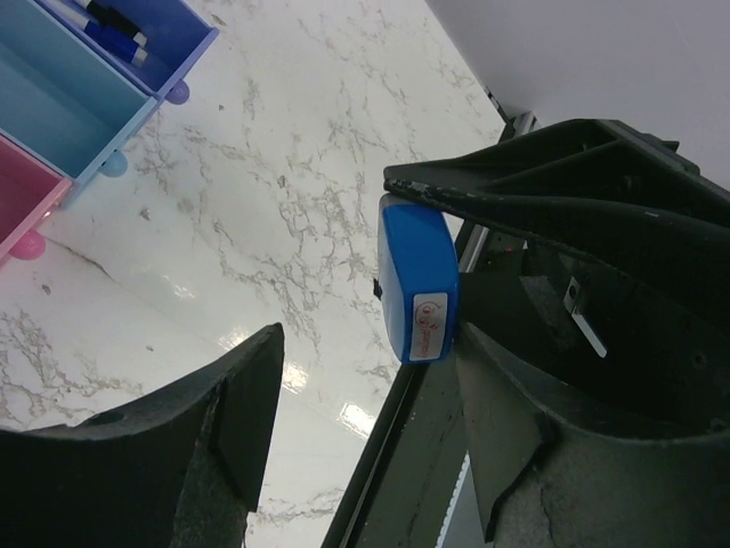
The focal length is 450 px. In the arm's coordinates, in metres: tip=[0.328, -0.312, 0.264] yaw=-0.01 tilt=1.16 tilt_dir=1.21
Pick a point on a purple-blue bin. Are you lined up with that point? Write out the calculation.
Purple-blue bin: pixel (178, 37)
Where the gripper would land, going straight down: (366, 331)
Gap right in the picture ≈ -0.021 m
Gap up in the picture ≈ 0.224 m
Picture right, in the arm's axes = (cos(yaw), sin(yaw)) = (cos(-0.01), sin(-0.01)) = (1.000, -0.010)
Picture up, in the arm's axes = (-sin(yaw), cos(yaw)) = (0.010, 1.000)
Move = gap right * picture right + gap up * picture up = -0.021 * (1.000, -0.010) + 0.224 * (0.010, 1.000) = (-0.019, 0.224) m
New position = tip + move = (0.328, -0.312) + (-0.019, 0.224) = (0.309, -0.088) m
Length of the move = sqrt((-0.019)^2 + 0.224^2) = 0.225 m
Lined up (within 0.02 m)? 0.225 >= 0.02, so no
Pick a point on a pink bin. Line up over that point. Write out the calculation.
Pink bin: pixel (31, 188)
Where the gripper would land, going straight down: (366, 331)
Gap right in the picture ≈ -0.097 m
Gap up in the picture ≈ 0.095 m
Picture right, in the arm's axes = (cos(yaw), sin(yaw)) = (cos(-0.01), sin(-0.01)) = (1.000, -0.010)
Picture up, in the arm's axes = (-sin(yaw), cos(yaw)) = (0.010, 1.000)
Move = gap right * picture right + gap up * picture up = -0.097 * (1.000, -0.010) + 0.095 * (0.010, 1.000) = (-0.096, 0.096) m
New position = tip + move = (0.328, -0.312) + (-0.096, 0.096) = (0.232, -0.216) m
Length of the move = sqrt((-0.096)^2 + 0.096^2) = 0.136 m
Lined up before moving (within 0.02 m)? 0.136 >= 0.02, so no
